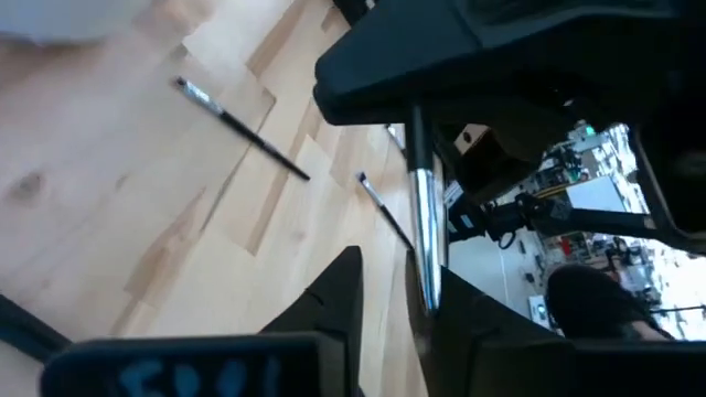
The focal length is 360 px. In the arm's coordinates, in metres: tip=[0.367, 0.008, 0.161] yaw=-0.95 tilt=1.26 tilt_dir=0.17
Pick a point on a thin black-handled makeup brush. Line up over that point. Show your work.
Thin black-handled makeup brush: pixel (192, 92)
Going straight down, the gripper lands at: (141, 352)
Offset right in the picture ≈ -0.036 m (measured parallel to the ground, though from here the point appears right of the landing spot)
Offset up in the picture ≈ 0.171 m
Picture right, in the arm's axes = (cos(yaw), sin(yaw)) = (cos(-0.95), sin(-0.95)) = (0.582, -0.813)
Picture up, in the arm's axes = (-sin(yaw), cos(yaw)) = (0.813, 0.582)
Move = offset right * picture right + offset up * picture up = -0.036 * (0.582, -0.813) + 0.171 * (0.813, 0.582) = (0.118, 0.129) m
New position = tip + move = (0.367, 0.008) + (0.118, 0.129) = (0.485, 0.137) m
Length of the move = sqrt(0.118^2 + 0.129^2) = 0.175 m
Lined up before the move (within 0.02 m)? 0.175 >= 0.02, so no
